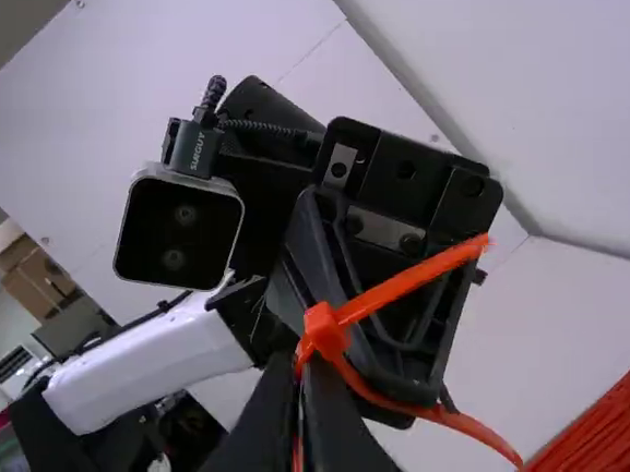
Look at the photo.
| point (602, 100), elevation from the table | 28cm |
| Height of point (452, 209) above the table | 42cm |
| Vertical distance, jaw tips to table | 44cm |
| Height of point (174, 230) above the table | 49cm |
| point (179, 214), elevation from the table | 49cm |
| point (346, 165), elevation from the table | 46cm |
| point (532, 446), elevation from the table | 0cm |
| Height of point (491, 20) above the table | 43cm |
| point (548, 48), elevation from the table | 36cm |
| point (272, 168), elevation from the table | 48cm |
